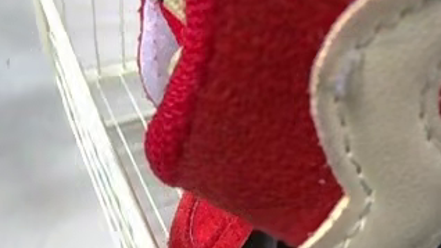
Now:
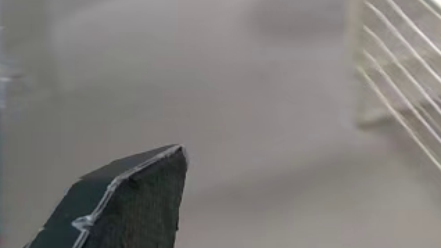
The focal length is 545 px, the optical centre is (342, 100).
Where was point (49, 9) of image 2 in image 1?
out of view
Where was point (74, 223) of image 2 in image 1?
on the gripper
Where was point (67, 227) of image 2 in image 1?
on the gripper
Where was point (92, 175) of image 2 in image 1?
on the gripper
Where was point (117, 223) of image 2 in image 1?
on the gripper
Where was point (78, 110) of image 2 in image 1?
out of view
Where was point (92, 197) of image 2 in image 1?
on the gripper
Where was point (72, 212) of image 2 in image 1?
on the gripper
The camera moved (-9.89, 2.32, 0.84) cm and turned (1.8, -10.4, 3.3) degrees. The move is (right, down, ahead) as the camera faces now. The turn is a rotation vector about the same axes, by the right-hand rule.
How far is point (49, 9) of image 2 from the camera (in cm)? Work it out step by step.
Match in image 1: out of view, so can't triangulate
Estimated depth ≈ 37.2 cm
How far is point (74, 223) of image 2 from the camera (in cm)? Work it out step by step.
Match in image 1: it moves with the camera, so can't triangulate
Estimated depth ≈ 6.8 cm
